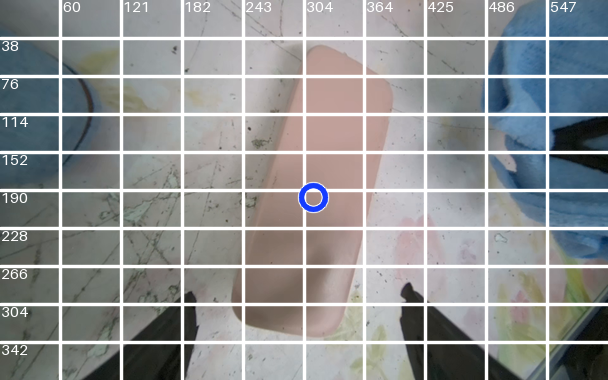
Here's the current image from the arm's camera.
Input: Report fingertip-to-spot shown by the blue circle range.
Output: 2.1 inches
